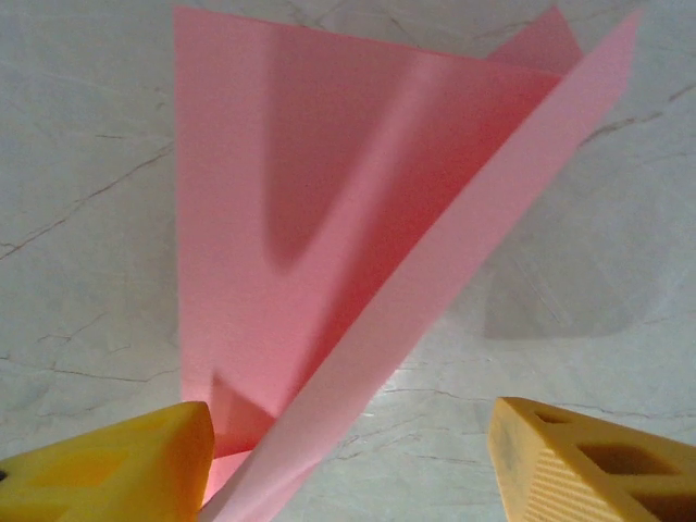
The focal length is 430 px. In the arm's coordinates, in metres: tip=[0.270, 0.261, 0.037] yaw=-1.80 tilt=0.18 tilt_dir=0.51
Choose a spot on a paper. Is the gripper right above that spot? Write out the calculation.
Paper: at (356, 173)
Where the gripper would land: (357, 380)
Error right in the image ~ -0.001 m
Error up in the image ~ 0.051 m
Image right, in the arm's axes = (cos(yaw), sin(yaw)) = (cos(-1.80), sin(-1.80)) = (-0.227, -0.974)
Image up, in the arm's axes = (-sin(yaw), cos(yaw)) = (0.974, -0.227)
Move = error right * image right + error up * image up = -0.001 * (-0.227, -0.974) + 0.051 * (0.974, -0.227) = (0.050, -0.011) m
Target = tip + move = (0.270, 0.261) + (0.050, -0.011) = (0.320, 0.250) m
Distance to move = sqrt(0.050**2 + (-0.011)**2) = 0.051 m
Lined up (within 0.02 m)? 0.051 >= 0.02, so no
